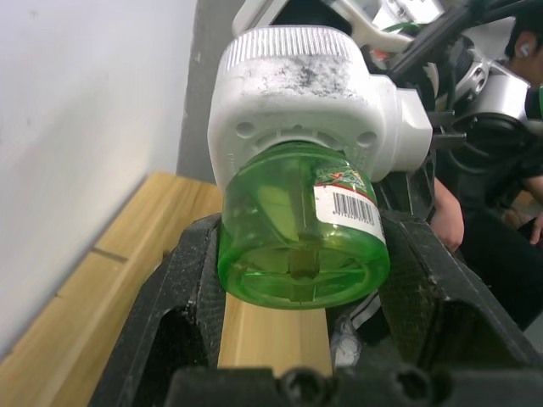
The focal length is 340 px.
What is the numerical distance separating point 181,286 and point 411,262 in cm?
4.8

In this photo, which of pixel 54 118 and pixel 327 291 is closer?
pixel 327 291

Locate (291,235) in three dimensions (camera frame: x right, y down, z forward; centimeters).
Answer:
(0.4, 0.7, 7.1)

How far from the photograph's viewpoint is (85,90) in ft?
1.076

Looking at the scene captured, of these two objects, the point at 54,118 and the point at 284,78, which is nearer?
the point at 284,78

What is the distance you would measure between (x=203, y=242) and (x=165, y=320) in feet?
0.074

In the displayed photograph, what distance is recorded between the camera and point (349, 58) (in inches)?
3.77

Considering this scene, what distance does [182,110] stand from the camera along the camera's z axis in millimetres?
709

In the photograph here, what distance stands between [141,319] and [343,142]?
0.226 ft

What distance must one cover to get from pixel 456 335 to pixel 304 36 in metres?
0.085

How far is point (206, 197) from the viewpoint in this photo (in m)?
0.534

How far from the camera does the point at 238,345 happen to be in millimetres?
325

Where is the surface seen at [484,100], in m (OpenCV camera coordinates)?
(0.179, -0.084, 0.280)

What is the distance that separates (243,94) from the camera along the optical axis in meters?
0.088

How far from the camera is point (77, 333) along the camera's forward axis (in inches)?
11.78

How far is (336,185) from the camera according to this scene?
0.257ft

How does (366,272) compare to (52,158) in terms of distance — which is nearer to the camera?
(366,272)

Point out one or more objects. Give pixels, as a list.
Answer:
- person (496, 246)
